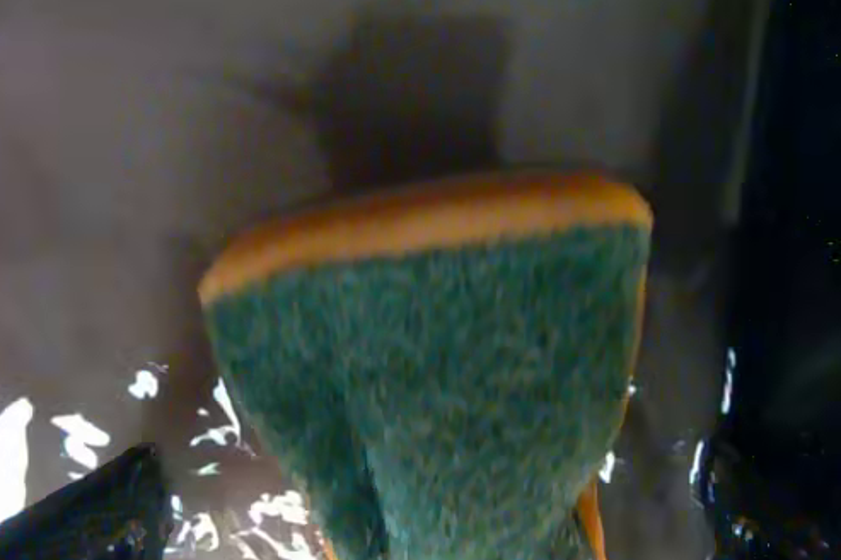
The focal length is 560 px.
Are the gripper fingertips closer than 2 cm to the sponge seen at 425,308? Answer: no
